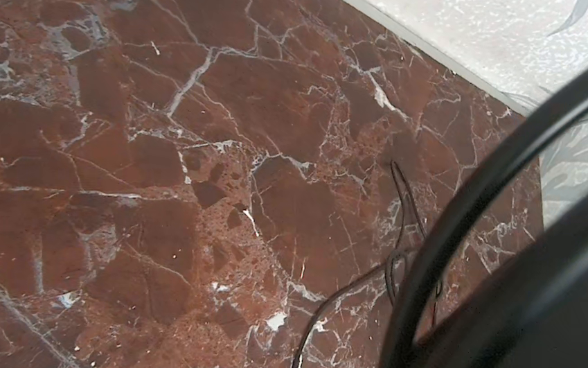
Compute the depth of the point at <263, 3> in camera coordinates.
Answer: Roughly 51.8 cm from the viewpoint.
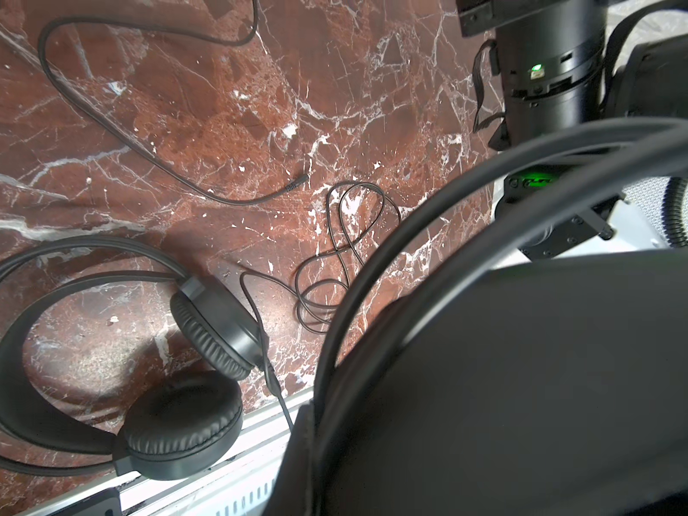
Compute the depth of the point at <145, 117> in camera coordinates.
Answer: Roughly 25.7 cm from the viewpoint.
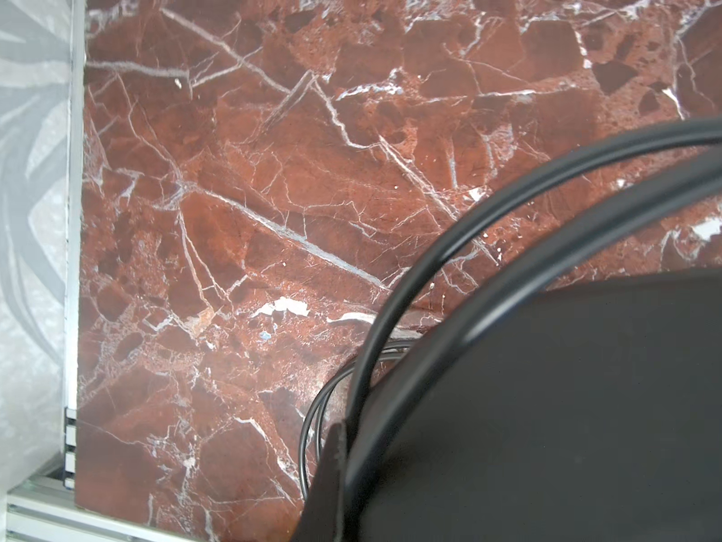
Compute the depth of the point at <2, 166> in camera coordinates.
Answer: Roughly 29.4 cm from the viewpoint.
